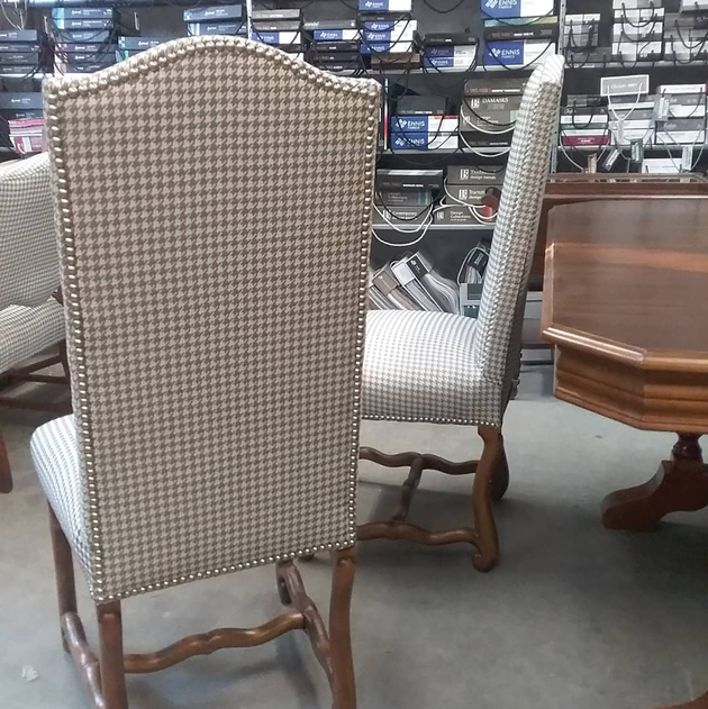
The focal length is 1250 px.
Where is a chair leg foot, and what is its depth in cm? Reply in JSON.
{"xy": [486, 500], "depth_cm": 266.6}
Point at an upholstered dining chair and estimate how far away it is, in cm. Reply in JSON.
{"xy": [466, 348], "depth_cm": 260.7}
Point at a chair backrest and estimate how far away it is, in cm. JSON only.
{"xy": [211, 302], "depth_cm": 183.7}
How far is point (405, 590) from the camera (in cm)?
265.9
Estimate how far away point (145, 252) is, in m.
1.770
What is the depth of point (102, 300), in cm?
177.5
